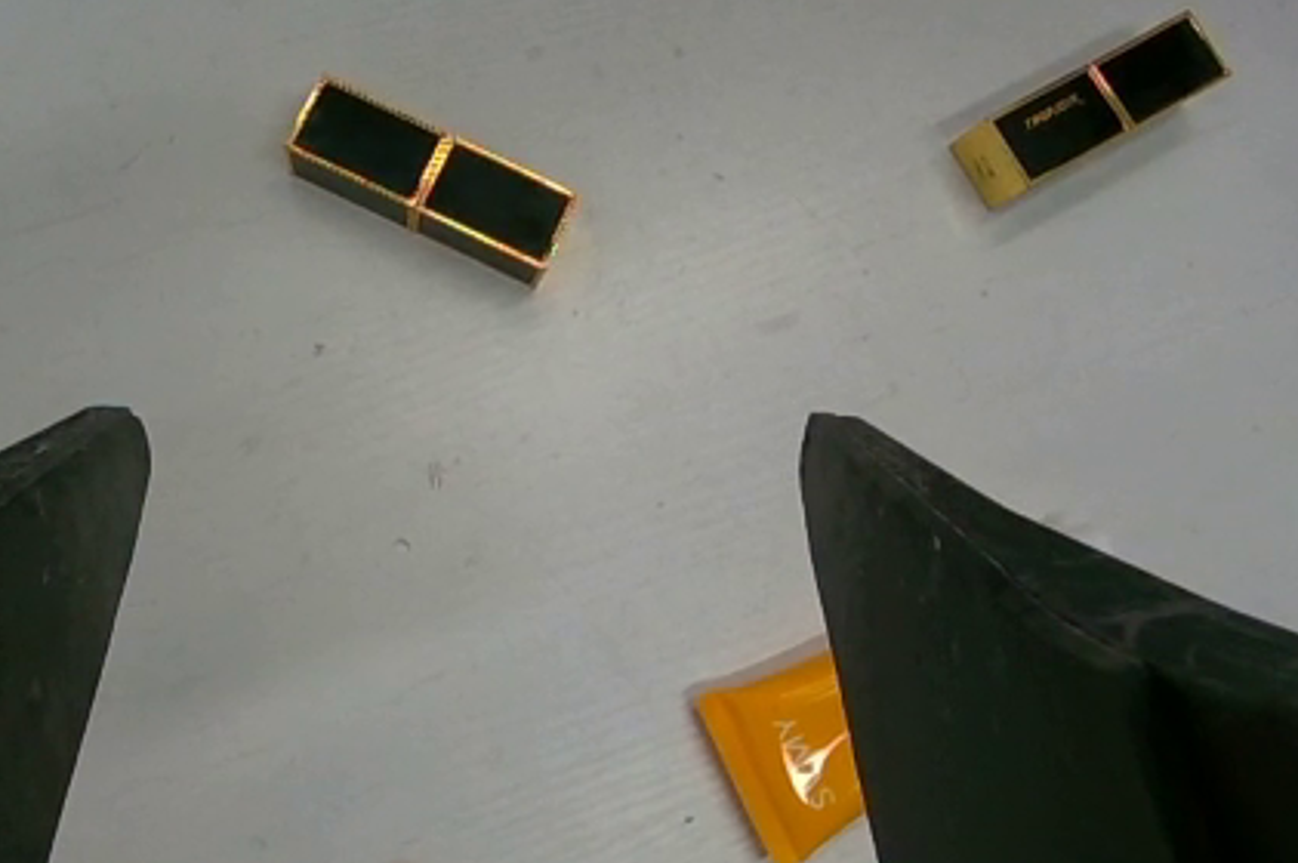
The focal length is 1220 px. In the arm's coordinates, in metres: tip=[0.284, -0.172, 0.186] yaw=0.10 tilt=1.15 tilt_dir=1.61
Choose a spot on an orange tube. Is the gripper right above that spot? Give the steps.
Orange tube: at (775, 725)
Going straight down, the gripper lands at: (407, 539)
Offset right in the picture ≈ 0.091 m
Offset up in the picture ≈ -0.045 m
Picture right, in the arm's axes = (cos(yaw), sin(yaw)) = (cos(0.10), sin(0.10)) = (0.995, 0.100)
Picture up, in the arm's axes = (-sin(yaw), cos(yaw)) = (-0.100, 0.995)
Move = offset right · picture right + offset up · picture up = 0.091 · (0.995, 0.100) + (-0.045) · (-0.100, 0.995) = (0.095, -0.036) m
New position = tip + move = (0.284, -0.172) + (0.095, -0.036) = (0.379, -0.208) m
Length of the move = √(0.095² + (-0.036)²) = 0.102 m
Lined up (within 0.02 m)? 0.102 ≥ 0.02, so no
